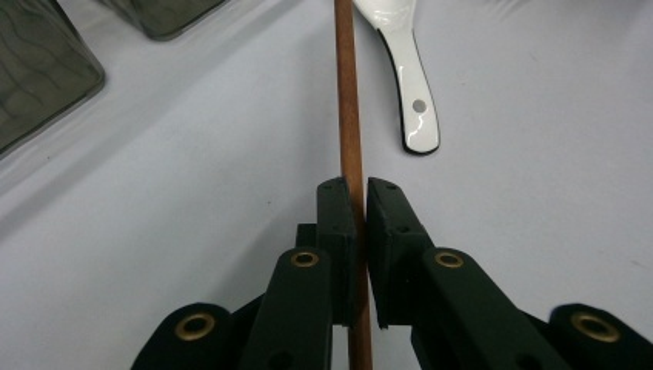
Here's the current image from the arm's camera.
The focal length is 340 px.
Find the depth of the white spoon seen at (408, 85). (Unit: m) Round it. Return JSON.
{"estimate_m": 0.15}
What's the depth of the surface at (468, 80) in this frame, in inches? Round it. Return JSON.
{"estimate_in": 7}
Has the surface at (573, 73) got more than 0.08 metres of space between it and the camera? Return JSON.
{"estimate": true}
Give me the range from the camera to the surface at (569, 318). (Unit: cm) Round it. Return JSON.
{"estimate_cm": 6}
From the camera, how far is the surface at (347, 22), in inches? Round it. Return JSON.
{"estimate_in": 6}
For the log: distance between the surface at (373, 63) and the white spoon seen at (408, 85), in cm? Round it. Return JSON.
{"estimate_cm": 3}
